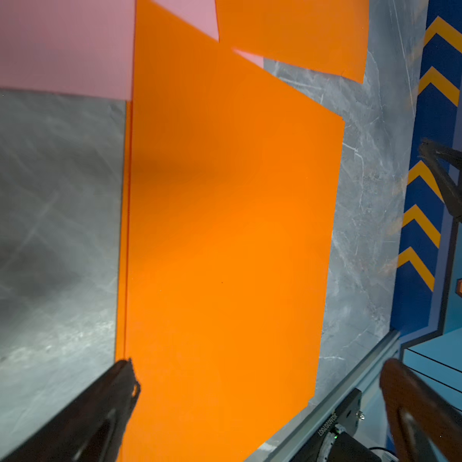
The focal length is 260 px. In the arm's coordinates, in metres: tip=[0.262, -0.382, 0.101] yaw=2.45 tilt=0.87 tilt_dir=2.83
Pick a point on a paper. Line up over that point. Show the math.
Paper: at (42, 45)
Going straight down, the gripper lands at: (153, 300)
Error right in the image ≈ -0.036 m
Error up in the image ≈ 0.117 m
Image right, in the arm's axes = (cos(yaw), sin(yaw)) = (cos(2.45), sin(2.45)) = (-0.770, 0.638)
Image up, in the arm's axes = (-sin(yaw), cos(yaw)) = (-0.638, -0.770)
Move = error right · image right + error up · image up = -0.036 · (-0.770, 0.638) + 0.117 · (-0.638, -0.770) = (-0.047, -0.113) m
Goal = tip + move = (0.262, -0.382) + (-0.047, -0.113) = (0.215, -0.495) m
Length of the move = √((-0.047)² + (-0.113)²) = 0.122 m
Lined up before moving (within 0.02 m)? 0.122 ≥ 0.02, so no
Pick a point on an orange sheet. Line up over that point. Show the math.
Orange sheet: at (233, 166)
Going straight down, the gripper lands at: (153, 300)
Error right in the image ≈ 0.062 m
Error up in the image ≈ 0.073 m
Image right, in the arm's axes = (cos(yaw), sin(yaw)) = (cos(2.45), sin(2.45)) = (-0.770, 0.638)
Image up, in the arm's axes = (-sin(yaw), cos(yaw)) = (-0.638, -0.770)
Move = error right · image right + error up · image up = 0.062 · (-0.770, 0.638) + 0.073 · (-0.638, -0.770) = (-0.094, -0.017) m
Goal = tip + move = (0.262, -0.382) + (-0.094, -0.017) = (0.168, -0.399) m
Length of the move = √((-0.094)² + (-0.017)²) = 0.096 m
Lined up before moving (within 0.02 m)? 0.096 ≥ 0.02, so no
